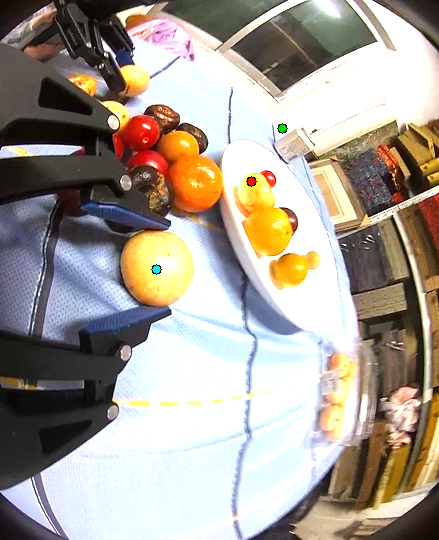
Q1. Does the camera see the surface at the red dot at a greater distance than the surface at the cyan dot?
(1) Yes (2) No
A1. (1) Yes

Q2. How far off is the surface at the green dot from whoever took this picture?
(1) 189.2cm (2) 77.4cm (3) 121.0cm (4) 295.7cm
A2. (3) 121.0cm

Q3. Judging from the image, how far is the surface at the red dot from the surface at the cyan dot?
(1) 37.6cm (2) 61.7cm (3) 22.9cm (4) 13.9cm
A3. (4) 13.9cm

